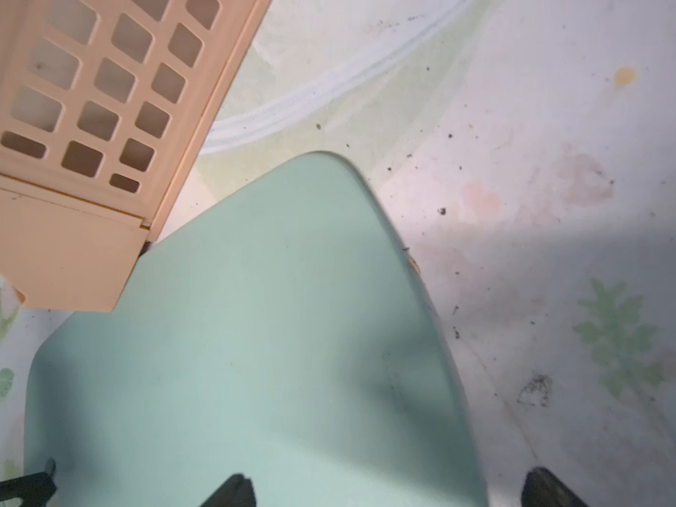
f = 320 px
From fingertips to the peach perforated plastic file organiser @ 39,250, what's the distance? Give it in m. Tell me briefly.
0.206 metres away.
